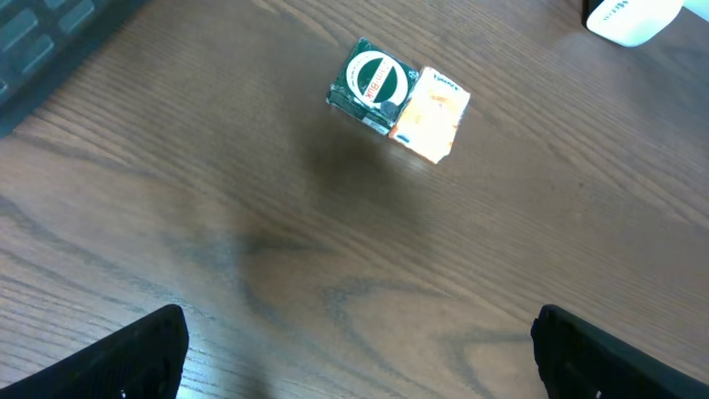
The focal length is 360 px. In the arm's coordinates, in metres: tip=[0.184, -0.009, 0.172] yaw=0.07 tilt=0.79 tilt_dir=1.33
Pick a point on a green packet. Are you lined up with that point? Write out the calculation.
Green packet: at (372, 87)
Spot straight below the gripper: (281, 312)
Error right in the picture ~ 0.062 m
Error up in the picture ~ 0.183 m
Picture right, in the arm's axes = (cos(yaw), sin(yaw)) = (cos(0.07), sin(0.07)) = (0.998, 0.070)
Picture up, in the arm's axes = (-sin(yaw), cos(yaw)) = (-0.070, 0.998)
Move = error right * picture right + error up * picture up = 0.062 * (0.998, 0.070) + 0.183 * (-0.070, 0.998) = (0.049, 0.187) m
Target = tip + move = (0.184, -0.009) + (0.049, 0.187) = (0.233, 0.178) m
Length of the move = sqrt(0.049**2 + 0.187**2) = 0.193 m
Lined up (within 0.02 m)? 0.193 >= 0.02, so no
